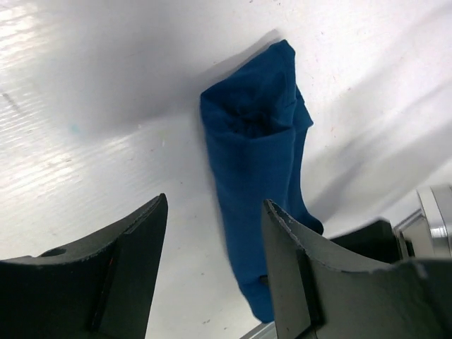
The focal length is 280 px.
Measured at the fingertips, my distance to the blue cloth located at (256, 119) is 9.6 cm.
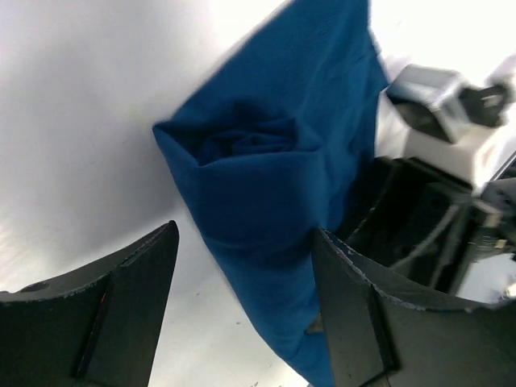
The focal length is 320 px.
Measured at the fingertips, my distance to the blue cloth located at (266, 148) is 4.1 cm.
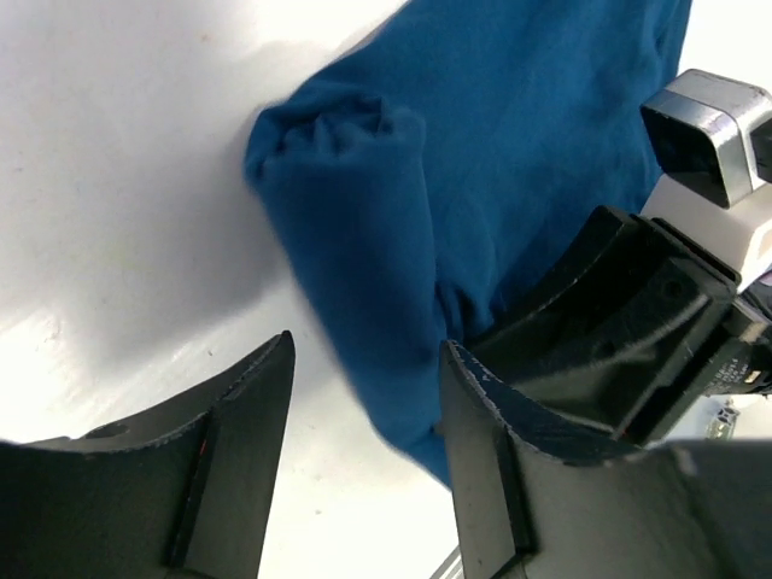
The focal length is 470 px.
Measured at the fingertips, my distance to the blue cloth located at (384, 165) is 5.7 cm.
